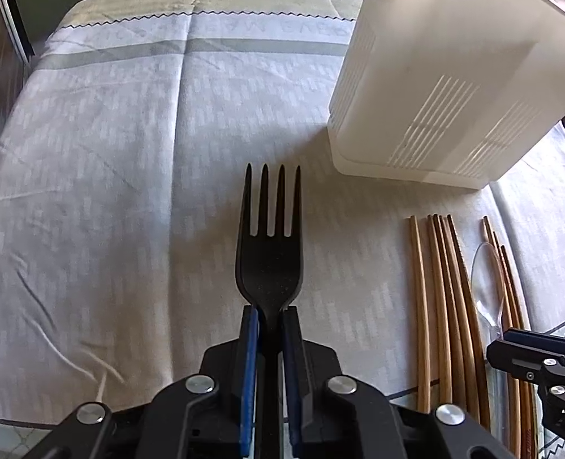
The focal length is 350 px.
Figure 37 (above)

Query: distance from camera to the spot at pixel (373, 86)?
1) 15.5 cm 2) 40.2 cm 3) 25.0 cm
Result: 1
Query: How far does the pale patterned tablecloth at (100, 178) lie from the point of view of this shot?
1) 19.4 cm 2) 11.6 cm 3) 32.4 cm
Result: 1
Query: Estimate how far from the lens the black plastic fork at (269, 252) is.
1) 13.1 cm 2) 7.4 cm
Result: 1
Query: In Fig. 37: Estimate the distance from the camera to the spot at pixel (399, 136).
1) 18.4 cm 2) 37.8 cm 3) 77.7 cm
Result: 1
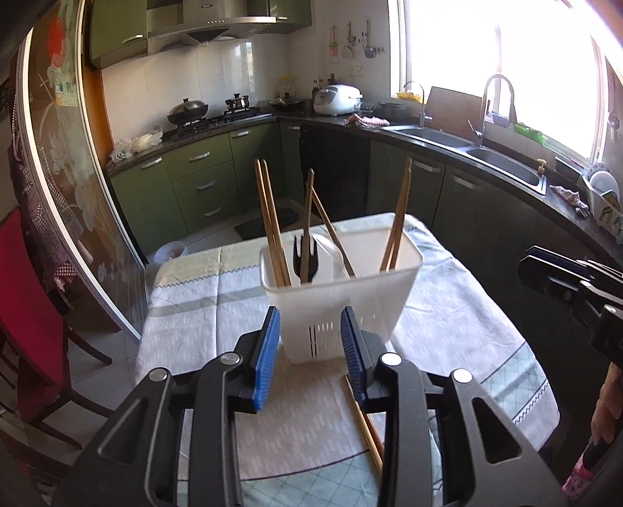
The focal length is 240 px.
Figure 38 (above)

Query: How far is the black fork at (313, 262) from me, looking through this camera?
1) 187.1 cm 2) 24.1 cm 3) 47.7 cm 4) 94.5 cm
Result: 2
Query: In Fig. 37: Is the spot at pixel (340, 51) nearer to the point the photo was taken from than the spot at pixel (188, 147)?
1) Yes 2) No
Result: 2
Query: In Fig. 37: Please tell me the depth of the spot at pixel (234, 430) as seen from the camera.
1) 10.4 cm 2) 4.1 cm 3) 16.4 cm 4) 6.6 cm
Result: 4
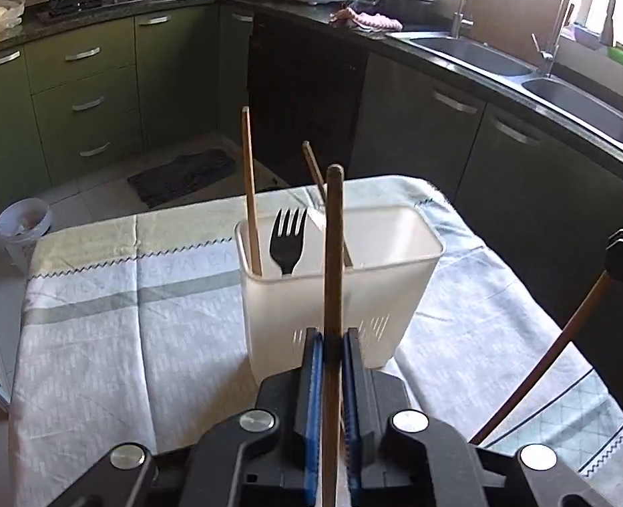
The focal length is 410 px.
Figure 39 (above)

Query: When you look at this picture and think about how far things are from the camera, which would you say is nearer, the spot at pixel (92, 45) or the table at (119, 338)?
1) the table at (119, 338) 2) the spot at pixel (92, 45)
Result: 1
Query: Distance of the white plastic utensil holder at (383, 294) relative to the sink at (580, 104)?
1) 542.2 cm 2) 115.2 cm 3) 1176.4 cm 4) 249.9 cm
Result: 2
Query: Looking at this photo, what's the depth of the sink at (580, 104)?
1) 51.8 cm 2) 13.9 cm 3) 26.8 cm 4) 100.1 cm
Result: 4
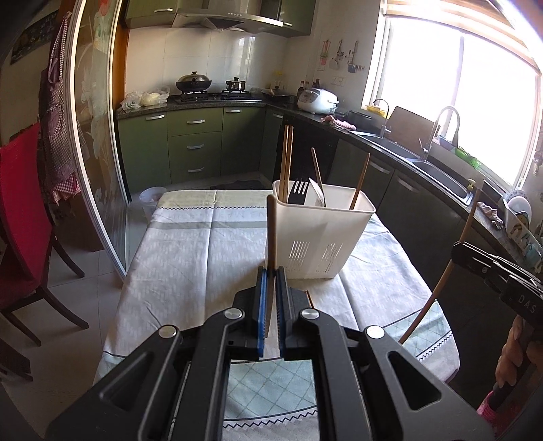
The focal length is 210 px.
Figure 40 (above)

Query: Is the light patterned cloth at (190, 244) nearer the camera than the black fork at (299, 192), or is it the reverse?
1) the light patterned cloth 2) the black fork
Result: 2
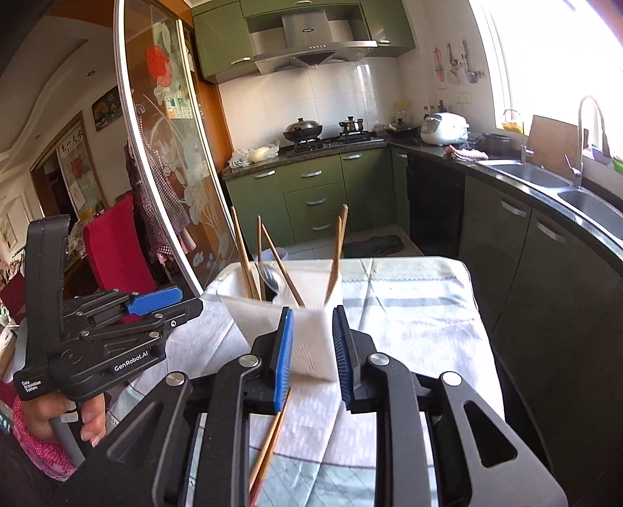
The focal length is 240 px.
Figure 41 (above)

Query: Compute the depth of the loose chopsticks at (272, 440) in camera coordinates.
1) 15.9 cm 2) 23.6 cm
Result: 2
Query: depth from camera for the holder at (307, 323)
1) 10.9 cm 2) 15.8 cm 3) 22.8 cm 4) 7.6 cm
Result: 3
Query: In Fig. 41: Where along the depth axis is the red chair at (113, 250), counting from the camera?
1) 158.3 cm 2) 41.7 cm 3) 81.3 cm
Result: 3
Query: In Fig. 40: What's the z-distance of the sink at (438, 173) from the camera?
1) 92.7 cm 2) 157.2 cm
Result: 1
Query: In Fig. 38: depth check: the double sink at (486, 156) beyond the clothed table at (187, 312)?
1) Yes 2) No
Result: 1
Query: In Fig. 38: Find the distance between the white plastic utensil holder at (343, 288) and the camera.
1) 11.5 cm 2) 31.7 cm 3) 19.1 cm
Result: 3
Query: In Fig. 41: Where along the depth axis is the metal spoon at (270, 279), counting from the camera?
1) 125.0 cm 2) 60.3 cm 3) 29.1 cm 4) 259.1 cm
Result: 3
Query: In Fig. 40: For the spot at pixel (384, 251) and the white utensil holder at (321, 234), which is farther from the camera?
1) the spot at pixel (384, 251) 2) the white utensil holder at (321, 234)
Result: 1
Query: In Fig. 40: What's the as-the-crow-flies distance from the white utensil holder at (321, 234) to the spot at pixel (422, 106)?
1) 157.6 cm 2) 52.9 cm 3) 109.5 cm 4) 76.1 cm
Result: 1
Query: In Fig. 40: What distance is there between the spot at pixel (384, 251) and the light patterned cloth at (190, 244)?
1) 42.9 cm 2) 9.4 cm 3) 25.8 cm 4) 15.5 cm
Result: 1
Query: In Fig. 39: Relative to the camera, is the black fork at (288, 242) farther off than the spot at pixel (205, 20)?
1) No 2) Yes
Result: 1
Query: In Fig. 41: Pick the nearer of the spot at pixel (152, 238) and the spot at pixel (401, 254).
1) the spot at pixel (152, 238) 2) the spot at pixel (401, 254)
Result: 1
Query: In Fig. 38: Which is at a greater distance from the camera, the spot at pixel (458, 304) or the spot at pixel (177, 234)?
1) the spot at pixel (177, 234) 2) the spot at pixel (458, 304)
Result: 1
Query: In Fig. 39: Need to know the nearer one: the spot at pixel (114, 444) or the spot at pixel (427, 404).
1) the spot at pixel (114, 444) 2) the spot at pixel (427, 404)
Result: 1
